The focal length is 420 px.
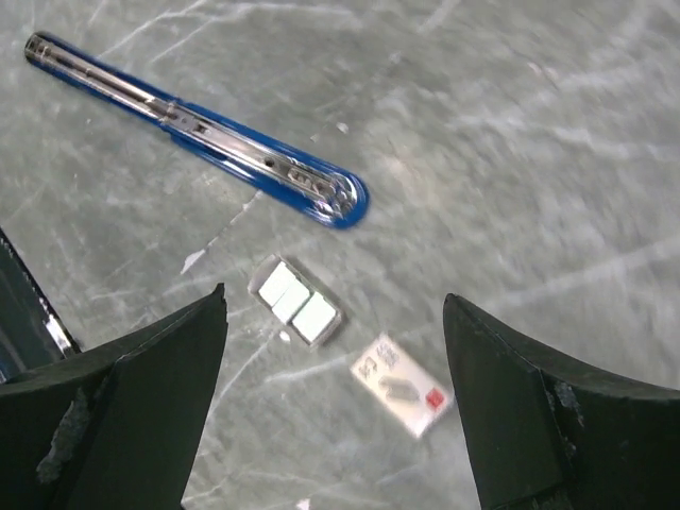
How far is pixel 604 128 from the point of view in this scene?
23.7 centimetres

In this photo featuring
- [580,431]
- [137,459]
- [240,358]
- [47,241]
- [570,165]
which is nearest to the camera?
[580,431]

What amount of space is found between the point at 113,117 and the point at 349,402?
27.6 centimetres

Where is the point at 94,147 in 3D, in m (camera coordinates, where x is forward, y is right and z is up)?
(0.324, -0.199, 0.083)

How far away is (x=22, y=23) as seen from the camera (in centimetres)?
35.2

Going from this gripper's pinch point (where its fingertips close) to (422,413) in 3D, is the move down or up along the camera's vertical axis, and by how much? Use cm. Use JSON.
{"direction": "down", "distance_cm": 7.2}

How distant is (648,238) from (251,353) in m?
0.247

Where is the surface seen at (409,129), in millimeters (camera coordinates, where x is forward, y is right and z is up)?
(264, 39, 78)

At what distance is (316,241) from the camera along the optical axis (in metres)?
0.274

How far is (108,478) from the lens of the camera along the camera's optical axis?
0.078 meters

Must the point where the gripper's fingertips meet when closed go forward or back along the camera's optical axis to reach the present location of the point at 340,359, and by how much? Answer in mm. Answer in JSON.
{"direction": "forward", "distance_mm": 115}

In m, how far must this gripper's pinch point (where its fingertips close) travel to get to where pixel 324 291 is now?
0.121

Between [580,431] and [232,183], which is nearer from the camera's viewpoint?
[580,431]

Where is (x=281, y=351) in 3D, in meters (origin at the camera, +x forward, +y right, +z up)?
(0.274, -0.044, -0.064)

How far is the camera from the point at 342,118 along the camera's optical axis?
276 millimetres

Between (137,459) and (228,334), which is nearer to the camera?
(137,459)

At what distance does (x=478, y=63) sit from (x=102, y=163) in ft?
0.927

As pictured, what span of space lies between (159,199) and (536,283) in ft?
0.857

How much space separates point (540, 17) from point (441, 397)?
9.16 inches

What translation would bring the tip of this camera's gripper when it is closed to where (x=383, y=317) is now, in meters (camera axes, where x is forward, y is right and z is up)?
(0.111, 0.027, -0.021)

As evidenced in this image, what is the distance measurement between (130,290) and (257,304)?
0.103 meters

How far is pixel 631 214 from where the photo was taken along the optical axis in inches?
9.08

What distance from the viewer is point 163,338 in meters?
0.100

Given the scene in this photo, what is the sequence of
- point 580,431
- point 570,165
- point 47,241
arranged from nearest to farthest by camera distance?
point 580,431
point 570,165
point 47,241

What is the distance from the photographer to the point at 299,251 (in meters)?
0.276

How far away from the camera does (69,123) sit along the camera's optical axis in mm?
332
